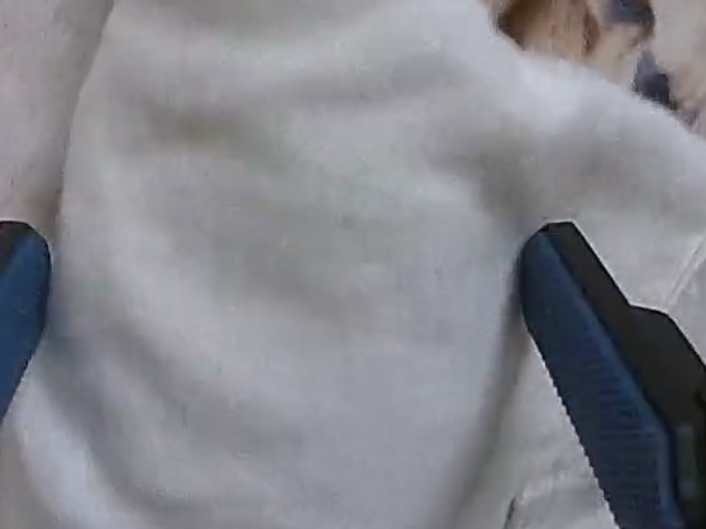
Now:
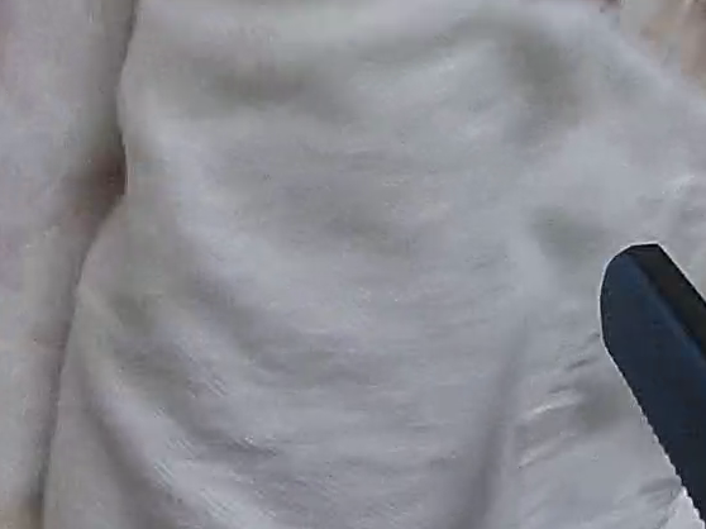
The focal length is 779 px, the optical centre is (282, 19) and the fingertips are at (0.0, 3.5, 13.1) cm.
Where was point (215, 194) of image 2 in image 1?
[146, 236]
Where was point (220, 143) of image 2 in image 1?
[155, 182]
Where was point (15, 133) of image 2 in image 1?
out of view
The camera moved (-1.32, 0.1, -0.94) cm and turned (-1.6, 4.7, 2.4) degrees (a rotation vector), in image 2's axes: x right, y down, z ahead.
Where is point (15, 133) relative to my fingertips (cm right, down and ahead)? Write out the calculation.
Match in image 1: out of view, so can't triangulate
Depth by eye ≈ 12.2 cm
Right of the camera ≈ -4.4 cm
Down from the camera ≈ 1.9 cm
From the fingertips = (right, down, depth) − fingertips = (-4.4, 1.9, 12.2) − (0.0, 3.5, 13.1) = (-4.4, -1.6, -0.9) cm
Between the fingers? maybe
